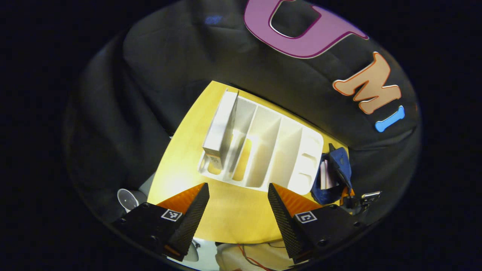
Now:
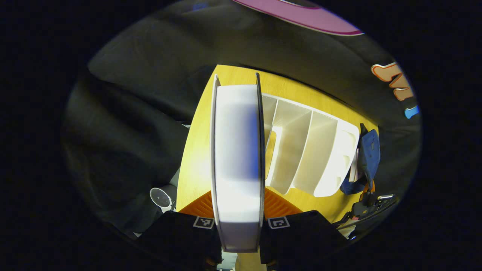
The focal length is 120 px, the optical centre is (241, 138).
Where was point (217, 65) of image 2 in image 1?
[212, 81]
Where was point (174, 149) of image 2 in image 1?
[151, 153]
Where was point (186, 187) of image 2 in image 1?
[160, 181]
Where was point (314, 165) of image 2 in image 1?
[284, 167]
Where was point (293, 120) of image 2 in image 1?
[266, 129]
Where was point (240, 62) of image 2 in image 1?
[231, 81]
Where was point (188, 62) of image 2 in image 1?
[192, 72]
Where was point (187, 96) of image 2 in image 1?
[178, 103]
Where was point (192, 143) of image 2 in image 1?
[176, 139]
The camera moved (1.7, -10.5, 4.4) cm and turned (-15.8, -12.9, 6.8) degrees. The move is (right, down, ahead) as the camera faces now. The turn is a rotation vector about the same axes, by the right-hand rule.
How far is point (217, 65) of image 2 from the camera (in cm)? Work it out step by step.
In image 1: (212, 81)
Lens distortion: too large to triangulate
Depth by eye ≈ 41.3 cm
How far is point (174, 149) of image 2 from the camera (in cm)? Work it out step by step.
In image 1: (151, 153)
Lens distortion: too large to triangulate
Depth by eye ≈ 74.3 cm
